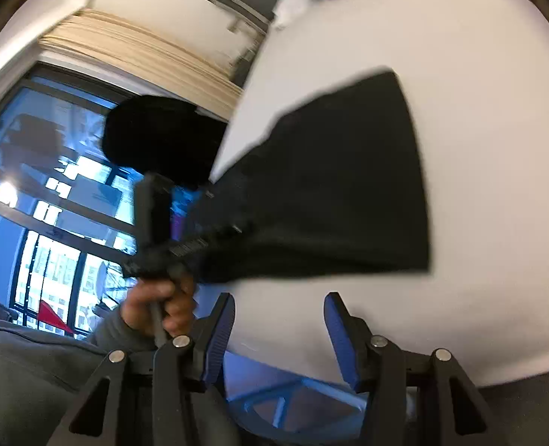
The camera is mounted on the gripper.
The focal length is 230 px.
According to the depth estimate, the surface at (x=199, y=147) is 1.26 m from the camera.
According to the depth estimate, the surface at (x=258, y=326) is 0.26 m from the camera.
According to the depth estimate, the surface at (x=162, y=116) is 1.15 m from the camera.
